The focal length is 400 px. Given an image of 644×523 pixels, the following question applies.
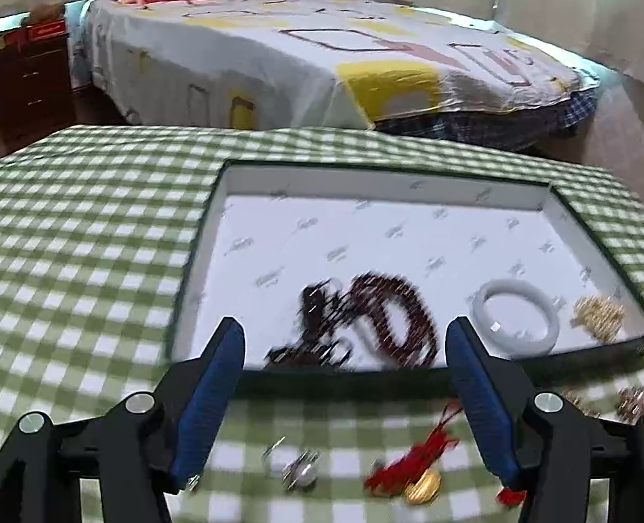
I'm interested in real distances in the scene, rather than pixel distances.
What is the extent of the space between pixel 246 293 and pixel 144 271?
0.081m

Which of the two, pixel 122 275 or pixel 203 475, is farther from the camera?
pixel 122 275

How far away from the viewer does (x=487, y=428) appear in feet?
0.259

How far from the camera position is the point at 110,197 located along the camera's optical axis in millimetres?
335

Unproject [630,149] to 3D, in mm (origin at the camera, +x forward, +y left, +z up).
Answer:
(1265, -1327, 457)

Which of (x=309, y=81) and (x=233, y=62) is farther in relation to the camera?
(x=233, y=62)

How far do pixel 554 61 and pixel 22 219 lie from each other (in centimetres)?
165.7

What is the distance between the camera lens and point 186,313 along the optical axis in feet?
0.715

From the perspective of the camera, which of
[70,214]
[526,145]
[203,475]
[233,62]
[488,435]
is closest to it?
[488,435]

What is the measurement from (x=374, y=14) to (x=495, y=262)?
1.309 meters

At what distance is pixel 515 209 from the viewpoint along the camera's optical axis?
1.224ft

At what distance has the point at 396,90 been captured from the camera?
55.3 cm

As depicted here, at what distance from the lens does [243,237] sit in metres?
0.305

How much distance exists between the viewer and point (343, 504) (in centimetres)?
16.3

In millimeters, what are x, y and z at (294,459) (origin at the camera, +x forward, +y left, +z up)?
(180, 15, -99)

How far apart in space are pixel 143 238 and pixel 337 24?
833 millimetres

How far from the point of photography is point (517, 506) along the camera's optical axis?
158mm

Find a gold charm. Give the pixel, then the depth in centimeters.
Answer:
[411,473], 16.9 centimeters
